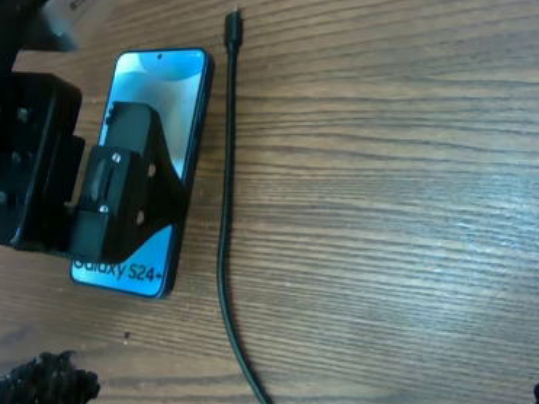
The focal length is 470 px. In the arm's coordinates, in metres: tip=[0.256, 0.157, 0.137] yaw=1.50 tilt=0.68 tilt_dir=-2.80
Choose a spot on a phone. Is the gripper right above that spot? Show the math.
Phone: at (161, 79)
Going straight down, the gripper lands at: (406, 333)
Offset right in the image ≈ -0.149 m
Offset up in the image ≈ 0.154 m
Image right, in the arm's axes = (cos(yaw), sin(yaw)) = (cos(1.50), sin(1.50)) = (0.071, 0.997)
Image up, in the arm's axes = (-sin(yaw), cos(yaw)) = (-0.997, 0.071)
Move = offset right × image right + offset up × image up = -0.149 × (0.071, 0.997) + 0.154 × (-0.997, 0.071) = (-0.164, -0.138) m
Goal = tip + move = (0.256, 0.157) + (-0.164, -0.138) = (0.092, 0.019) m
Length of the move = √((-0.164)² + (-0.138)²) = 0.214 m
Lined up (within 0.02 m)? 0.214 ≥ 0.02, so no
